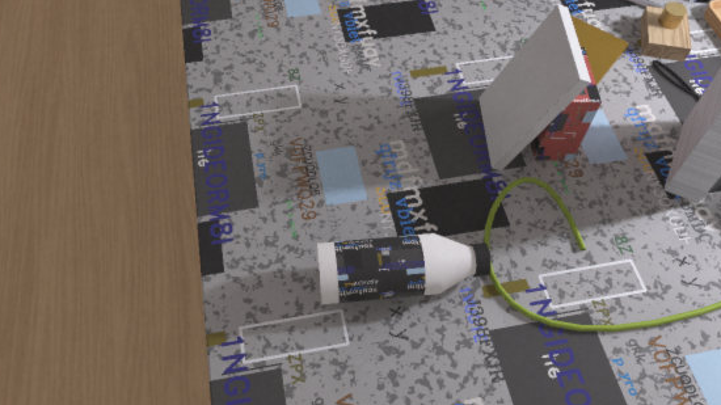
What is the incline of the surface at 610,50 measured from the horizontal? 1 deg
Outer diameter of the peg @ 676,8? 24 millimeters
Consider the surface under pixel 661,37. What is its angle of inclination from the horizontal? 1 deg
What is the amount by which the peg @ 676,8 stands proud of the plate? 20 millimeters
